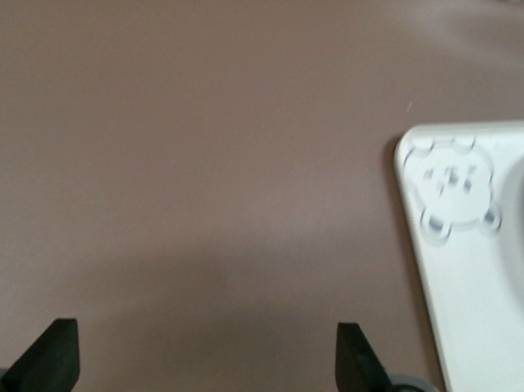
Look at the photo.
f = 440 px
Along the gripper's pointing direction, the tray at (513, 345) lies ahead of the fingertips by 24.0 centimeters.
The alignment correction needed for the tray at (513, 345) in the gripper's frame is 27.3 centimeters to the right and 11.5 centimeters down.
